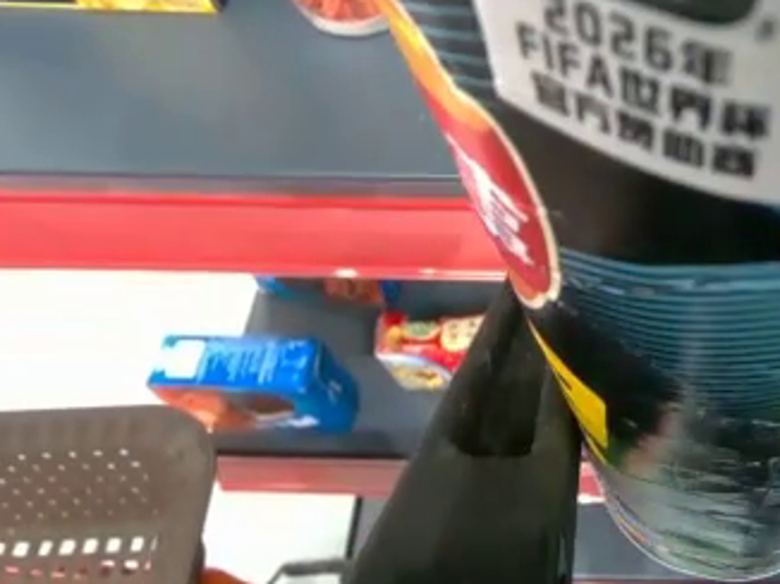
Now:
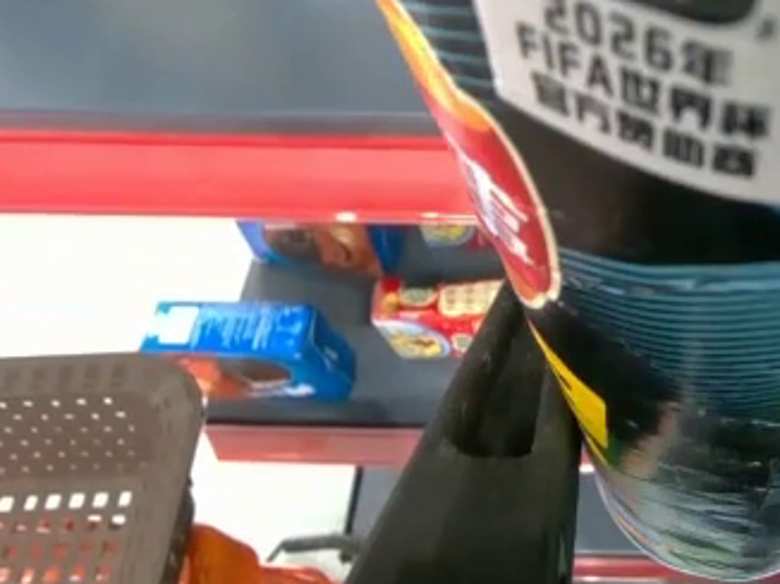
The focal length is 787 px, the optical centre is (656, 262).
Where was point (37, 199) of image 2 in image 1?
[56, 257]
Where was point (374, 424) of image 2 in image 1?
[376, 455]
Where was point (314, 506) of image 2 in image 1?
[315, 533]
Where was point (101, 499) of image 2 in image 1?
[114, 544]
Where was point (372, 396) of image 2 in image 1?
[374, 426]
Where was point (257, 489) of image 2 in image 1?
[259, 517]
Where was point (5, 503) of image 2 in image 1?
[21, 548]
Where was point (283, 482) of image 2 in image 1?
[285, 506]
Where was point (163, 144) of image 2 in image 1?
[180, 207]
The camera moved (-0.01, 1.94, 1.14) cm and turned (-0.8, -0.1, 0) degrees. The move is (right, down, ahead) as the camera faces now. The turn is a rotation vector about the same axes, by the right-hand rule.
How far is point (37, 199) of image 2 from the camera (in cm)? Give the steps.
In image 1: (56, 257)
Lens distortion: too large to triangulate
Depth by eye ≈ 32.0 cm
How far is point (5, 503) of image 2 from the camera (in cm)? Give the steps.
In image 1: (21, 548)
Lens distortion: too large to triangulate
Depth by eye ≈ 35.8 cm
